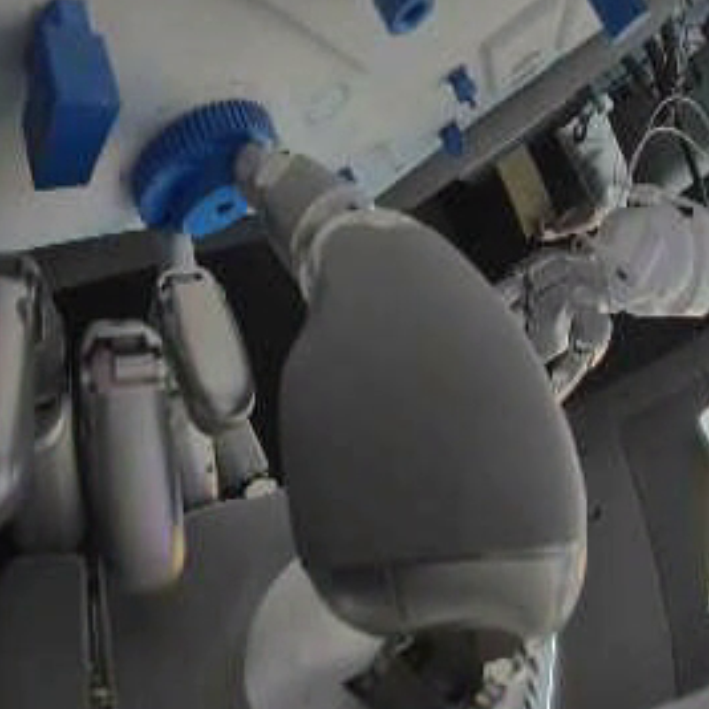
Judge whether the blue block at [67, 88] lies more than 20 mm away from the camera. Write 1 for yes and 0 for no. 1
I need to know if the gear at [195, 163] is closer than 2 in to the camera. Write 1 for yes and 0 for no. 0
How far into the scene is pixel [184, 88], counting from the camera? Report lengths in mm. 86 mm
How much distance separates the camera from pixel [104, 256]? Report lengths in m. 0.153 m
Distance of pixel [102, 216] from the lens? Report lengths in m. 0.117 m
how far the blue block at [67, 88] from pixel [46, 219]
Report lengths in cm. 8.5 cm
